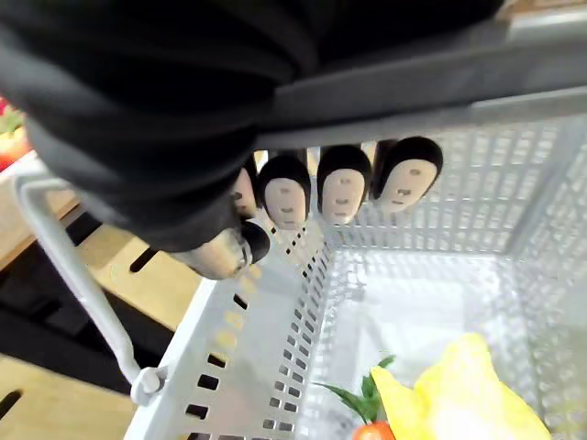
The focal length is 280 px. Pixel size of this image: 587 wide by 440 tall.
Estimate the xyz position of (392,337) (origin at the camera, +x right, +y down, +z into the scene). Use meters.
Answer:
(0.113, 0.114, 0.296)

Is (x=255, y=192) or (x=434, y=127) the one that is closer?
(x=434, y=127)

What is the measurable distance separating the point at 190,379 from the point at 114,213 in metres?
0.125

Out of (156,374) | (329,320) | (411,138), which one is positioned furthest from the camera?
(329,320)

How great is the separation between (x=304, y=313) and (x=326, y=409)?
0.093 meters

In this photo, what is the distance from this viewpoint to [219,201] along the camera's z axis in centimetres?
6.9

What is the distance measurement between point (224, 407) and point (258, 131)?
0.588 ft

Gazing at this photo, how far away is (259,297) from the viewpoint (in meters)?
0.226

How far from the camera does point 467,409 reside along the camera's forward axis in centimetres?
17.1

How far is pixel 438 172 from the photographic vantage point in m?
0.086

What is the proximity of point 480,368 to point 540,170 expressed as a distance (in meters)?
0.168

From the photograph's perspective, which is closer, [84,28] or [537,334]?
[84,28]

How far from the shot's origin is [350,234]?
351 mm

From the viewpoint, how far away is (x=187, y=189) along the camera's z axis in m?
0.060

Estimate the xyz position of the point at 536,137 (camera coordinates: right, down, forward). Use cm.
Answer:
(19.1, -7.1, 21.0)

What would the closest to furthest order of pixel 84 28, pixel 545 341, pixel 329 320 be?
pixel 84 28, pixel 545 341, pixel 329 320

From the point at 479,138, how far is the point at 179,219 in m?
0.247

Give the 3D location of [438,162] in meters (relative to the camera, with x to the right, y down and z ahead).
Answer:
(0.046, -0.021, 0.084)

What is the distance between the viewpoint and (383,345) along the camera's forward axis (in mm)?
294

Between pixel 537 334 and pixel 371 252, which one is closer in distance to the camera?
pixel 537 334

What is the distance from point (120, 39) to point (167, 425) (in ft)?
0.542

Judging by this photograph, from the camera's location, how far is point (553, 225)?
0.229m

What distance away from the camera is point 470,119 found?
62 mm
